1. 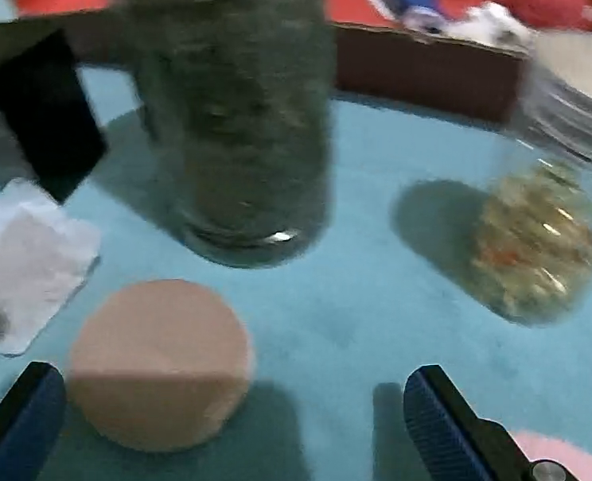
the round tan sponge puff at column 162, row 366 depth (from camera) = 130 mm
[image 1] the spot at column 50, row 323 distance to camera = 147 mm
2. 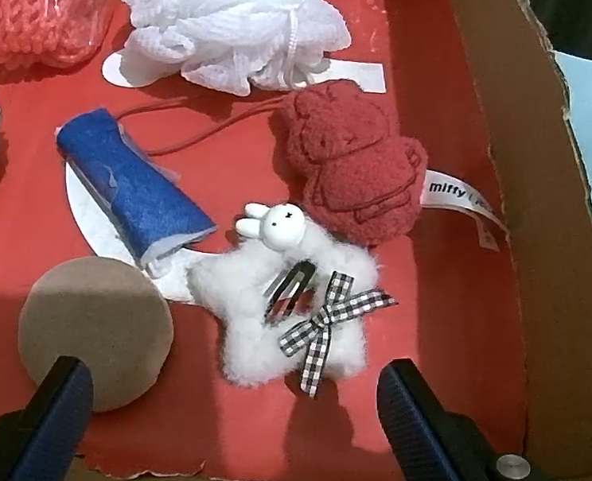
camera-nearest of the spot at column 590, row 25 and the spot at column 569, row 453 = the spot at column 569, row 453
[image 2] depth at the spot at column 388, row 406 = 105 mm
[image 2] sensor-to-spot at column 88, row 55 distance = 208 mm
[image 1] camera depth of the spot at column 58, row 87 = 161 mm
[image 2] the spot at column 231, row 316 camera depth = 149 mm
